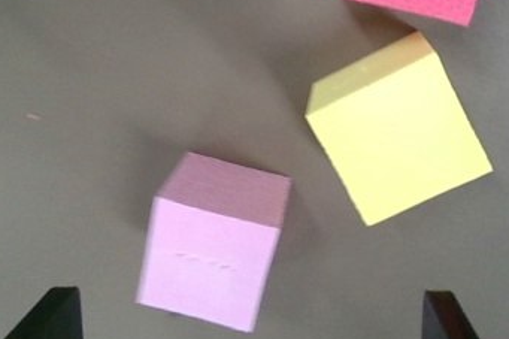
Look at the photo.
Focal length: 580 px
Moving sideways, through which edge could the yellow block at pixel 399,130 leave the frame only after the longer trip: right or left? left
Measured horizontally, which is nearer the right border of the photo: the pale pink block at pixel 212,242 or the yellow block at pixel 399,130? the yellow block
